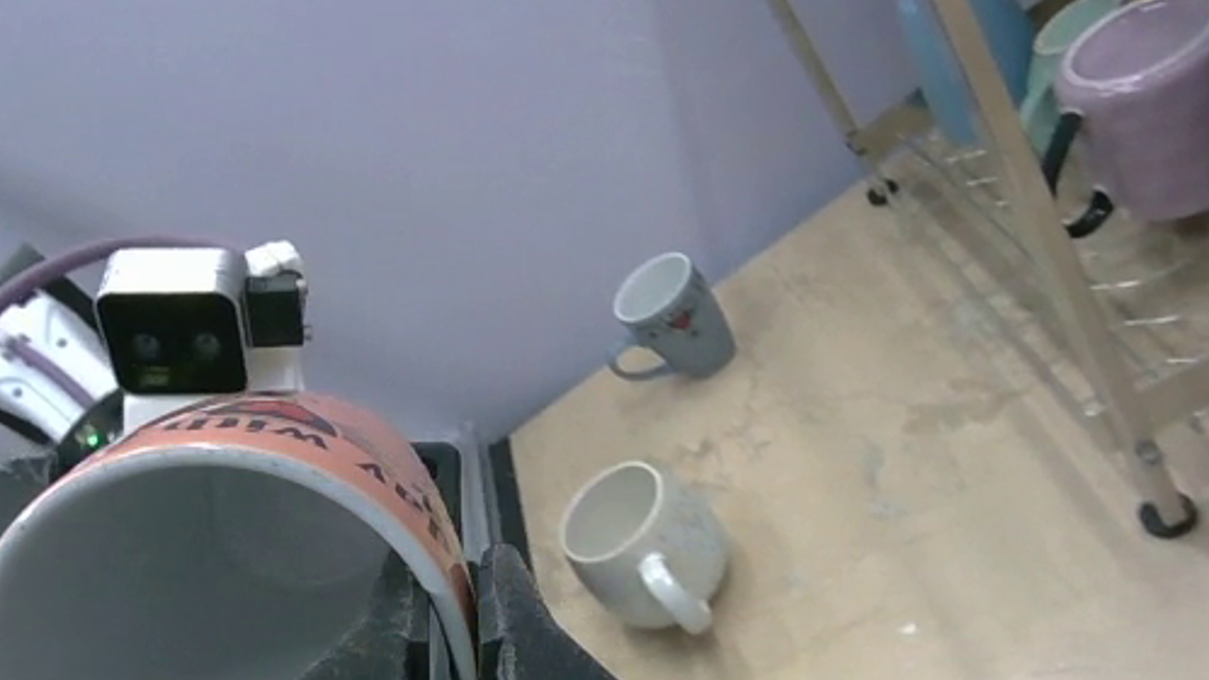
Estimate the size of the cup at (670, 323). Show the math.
Actual size ≈ 9.5 cm
Edge pixels: (668, 253), (673, 372)
Apparent size = √((673 − 668)² + (372 − 253)²) = 119 px
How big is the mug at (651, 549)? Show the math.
Actual size ≈ 11.3 cm
Edge pixels: (587, 485), (711, 609)
Apparent size = √((711 − 587)² + (609 − 485)²) = 175 px
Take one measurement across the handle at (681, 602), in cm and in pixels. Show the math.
Actual size ≈ 5.5 cm
Edge pixels: (644, 562), (706, 630)
Apparent size = √((706 − 644)² + (630 − 562)²) = 92 px
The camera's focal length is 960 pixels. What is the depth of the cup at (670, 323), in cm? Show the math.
Distance from the camera = focal length × actual size / apparent size = 960 × 9.5 / 119 = 76.6 cm
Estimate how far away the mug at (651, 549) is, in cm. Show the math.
Distance from the camera = focal length × actual size / apparent size = 960 × 11.3 / 175 = 62.0 cm
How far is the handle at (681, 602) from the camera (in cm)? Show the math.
Distance from the camera = focal length × actual size / apparent size = 960 × 5.5 / 92 = 57.4 cm
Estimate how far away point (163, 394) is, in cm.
30.1
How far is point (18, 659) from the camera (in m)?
0.13
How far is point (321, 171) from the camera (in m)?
0.80
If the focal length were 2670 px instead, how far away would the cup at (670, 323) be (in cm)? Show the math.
Distance from the camera = focal length × actual size / apparent size = 2670 × 9.5 / 119 = 213.2 cm
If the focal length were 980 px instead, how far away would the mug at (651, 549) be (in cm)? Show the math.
Distance from the camera = focal length × actual size / apparent size = 980 × 11.3 / 175 = 63.3 cm
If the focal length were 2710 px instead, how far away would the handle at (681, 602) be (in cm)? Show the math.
Distance from the camera = focal length × actual size / apparent size = 2710 × 5.5 / 92 = 162.0 cm
